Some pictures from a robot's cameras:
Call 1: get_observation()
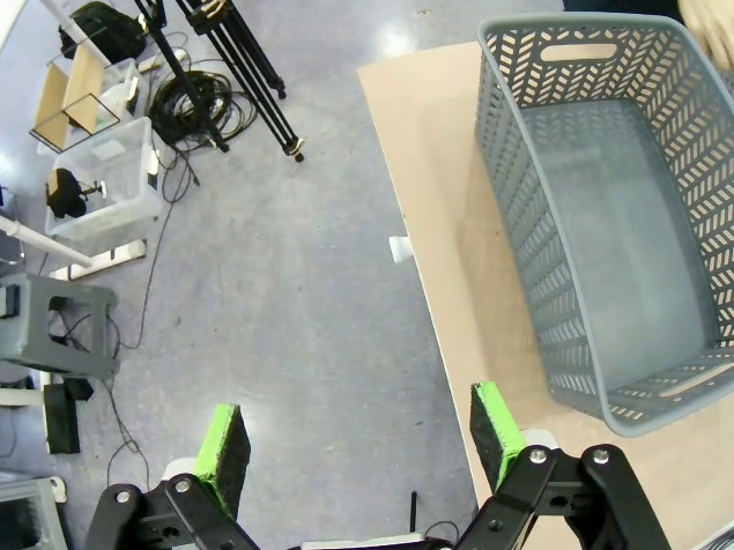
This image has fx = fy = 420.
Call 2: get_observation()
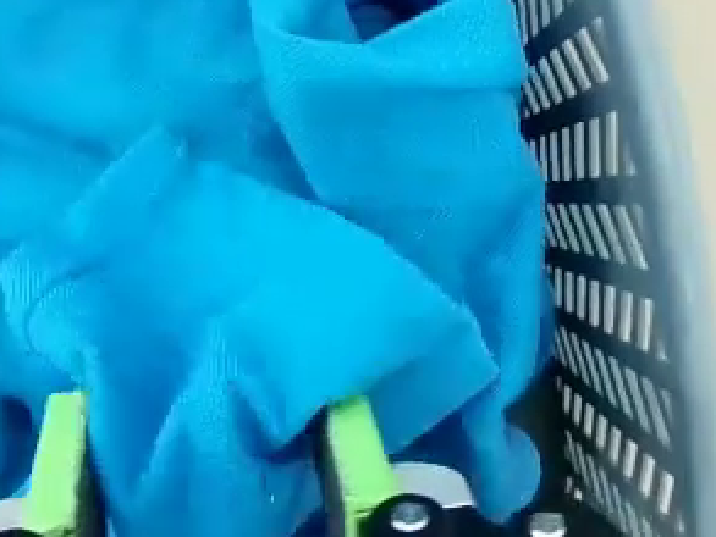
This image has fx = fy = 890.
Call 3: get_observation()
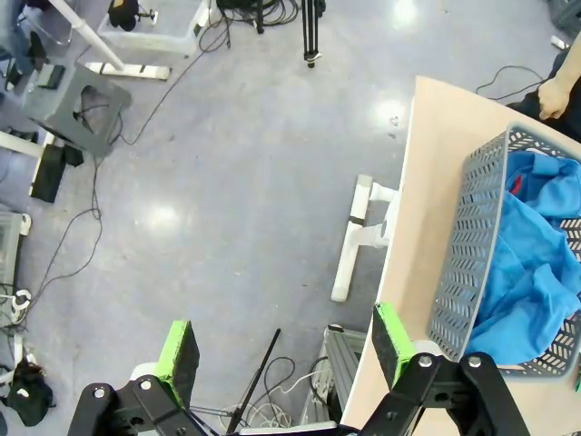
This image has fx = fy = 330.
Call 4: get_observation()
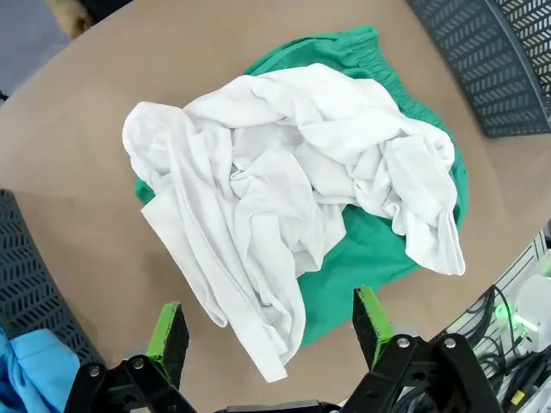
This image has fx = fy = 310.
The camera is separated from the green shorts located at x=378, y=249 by 1.0 ft.
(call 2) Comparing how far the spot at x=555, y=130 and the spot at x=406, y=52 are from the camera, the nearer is the spot at x=406, y=52.
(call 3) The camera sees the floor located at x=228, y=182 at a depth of 4.4 ft.
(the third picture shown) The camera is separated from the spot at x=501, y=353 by 1.0 ft.
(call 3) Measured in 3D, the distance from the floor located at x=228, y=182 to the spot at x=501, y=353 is 3.9 ft.
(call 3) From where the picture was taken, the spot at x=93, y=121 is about 4.5 ft away.
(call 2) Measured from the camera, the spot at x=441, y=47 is 0.5 ft away.
